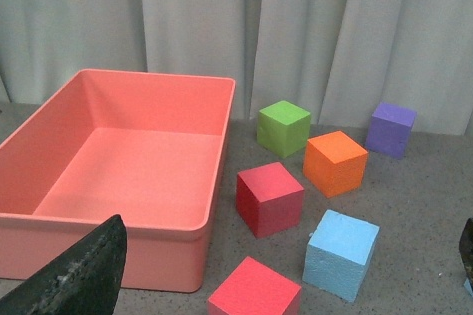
How about the light sky-blue foam cube at (339, 252), does it exceed 10 cm across? Yes or no?

No.

